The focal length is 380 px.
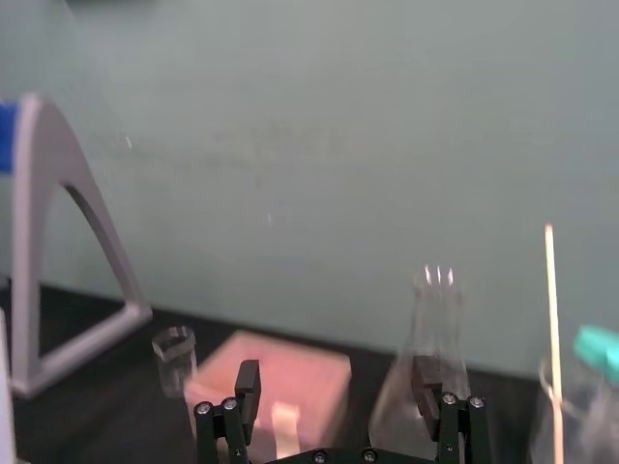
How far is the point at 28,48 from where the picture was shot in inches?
31.05

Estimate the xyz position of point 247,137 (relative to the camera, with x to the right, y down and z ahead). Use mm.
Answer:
(-119, -181, 685)

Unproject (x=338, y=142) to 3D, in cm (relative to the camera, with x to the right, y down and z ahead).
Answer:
(4.3, -15.9, 63.3)

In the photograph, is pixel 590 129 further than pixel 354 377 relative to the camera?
Yes

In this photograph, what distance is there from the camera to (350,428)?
32.7 centimetres

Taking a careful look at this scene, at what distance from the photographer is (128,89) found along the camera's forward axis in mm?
738

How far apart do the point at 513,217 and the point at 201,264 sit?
1.962 ft

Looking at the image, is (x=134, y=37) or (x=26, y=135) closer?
(x=26, y=135)

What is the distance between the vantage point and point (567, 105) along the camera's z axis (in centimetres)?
51.1

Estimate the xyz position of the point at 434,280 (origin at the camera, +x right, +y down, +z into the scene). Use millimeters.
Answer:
(85, 30, 268)

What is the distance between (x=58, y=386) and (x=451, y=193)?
1.854 ft

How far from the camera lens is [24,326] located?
35.3 centimetres

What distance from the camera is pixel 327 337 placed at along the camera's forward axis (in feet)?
2.503

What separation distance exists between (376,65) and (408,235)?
10.79 inches

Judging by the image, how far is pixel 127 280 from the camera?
46.8 cm

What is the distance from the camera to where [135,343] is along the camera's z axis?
44.7 cm

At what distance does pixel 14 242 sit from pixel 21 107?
12.3 centimetres

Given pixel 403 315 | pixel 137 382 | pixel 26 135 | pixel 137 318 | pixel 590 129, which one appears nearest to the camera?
pixel 26 135

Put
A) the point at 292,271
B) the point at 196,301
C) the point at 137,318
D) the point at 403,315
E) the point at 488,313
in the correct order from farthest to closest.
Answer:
the point at 196,301
the point at 292,271
the point at 403,315
the point at 488,313
the point at 137,318

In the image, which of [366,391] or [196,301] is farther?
[196,301]

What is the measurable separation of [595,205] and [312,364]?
18.79 inches

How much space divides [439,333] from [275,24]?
1.826 feet

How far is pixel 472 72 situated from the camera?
53.7 centimetres
